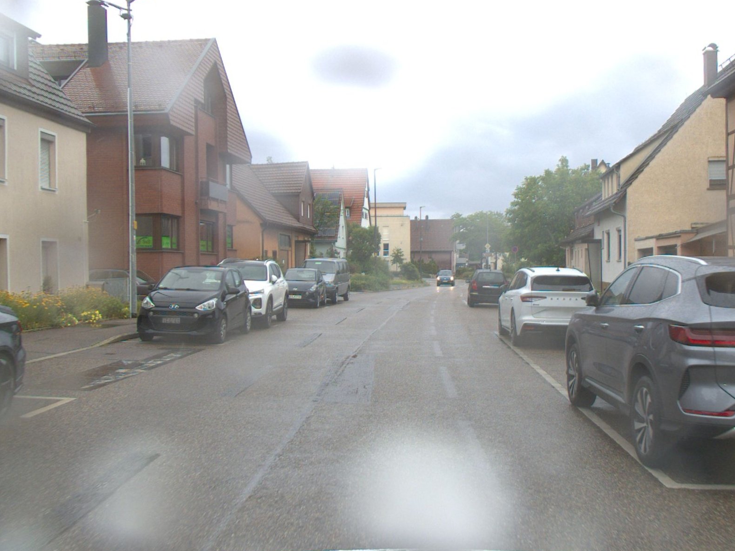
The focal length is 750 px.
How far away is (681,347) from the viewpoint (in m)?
5.62

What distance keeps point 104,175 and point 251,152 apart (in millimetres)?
10729

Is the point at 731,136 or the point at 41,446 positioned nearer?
the point at 41,446

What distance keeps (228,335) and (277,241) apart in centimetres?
3162

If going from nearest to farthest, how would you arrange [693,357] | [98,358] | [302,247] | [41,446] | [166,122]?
[693,357]
[41,446]
[98,358]
[166,122]
[302,247]

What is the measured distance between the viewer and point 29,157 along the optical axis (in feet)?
64.9

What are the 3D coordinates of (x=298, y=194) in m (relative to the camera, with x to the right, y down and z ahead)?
(-4.87, -5.49, 53.36)

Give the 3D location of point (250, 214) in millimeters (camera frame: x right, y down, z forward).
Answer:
(-6631, -3292, 42965)

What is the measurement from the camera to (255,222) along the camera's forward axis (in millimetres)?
42884

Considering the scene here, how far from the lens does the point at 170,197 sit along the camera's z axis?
2951cm

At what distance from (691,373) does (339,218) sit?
66.6 metres

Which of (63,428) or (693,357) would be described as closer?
(693,357)

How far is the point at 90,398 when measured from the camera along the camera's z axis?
28.9ft

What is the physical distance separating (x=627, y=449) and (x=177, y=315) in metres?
10.0

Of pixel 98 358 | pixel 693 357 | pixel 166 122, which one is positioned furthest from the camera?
pixel 166 122

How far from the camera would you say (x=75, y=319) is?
17.6m

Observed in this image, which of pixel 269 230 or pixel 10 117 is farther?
pixel 269 230

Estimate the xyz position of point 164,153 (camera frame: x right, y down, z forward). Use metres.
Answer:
(-9.01, -5.18, 33.75)

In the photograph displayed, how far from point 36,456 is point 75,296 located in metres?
14.6

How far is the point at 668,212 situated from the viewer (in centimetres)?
3055

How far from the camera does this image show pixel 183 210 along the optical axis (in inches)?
1216

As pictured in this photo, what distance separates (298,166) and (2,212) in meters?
37.6

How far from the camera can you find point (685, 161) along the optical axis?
30411mm
